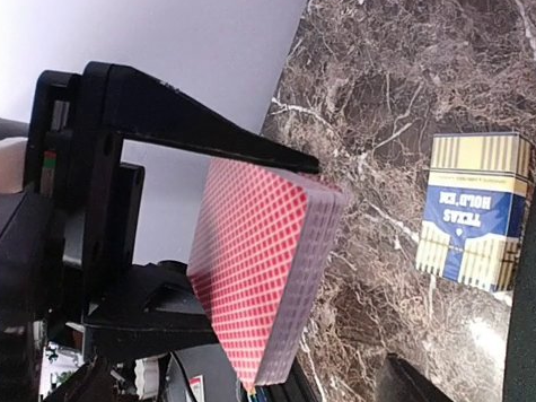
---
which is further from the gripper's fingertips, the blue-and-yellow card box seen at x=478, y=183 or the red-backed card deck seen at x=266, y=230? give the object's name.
the blue-and-yellow card box
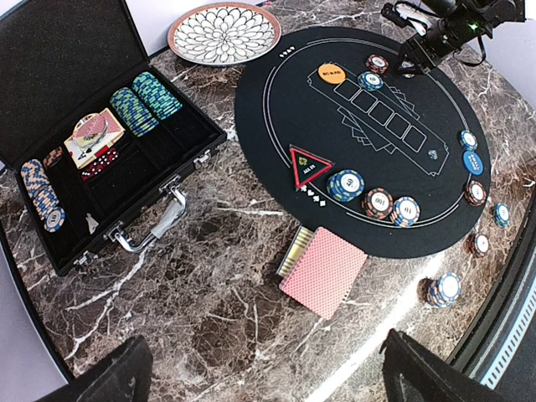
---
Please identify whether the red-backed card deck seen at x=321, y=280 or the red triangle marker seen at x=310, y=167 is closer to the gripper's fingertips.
the red-backed card deck
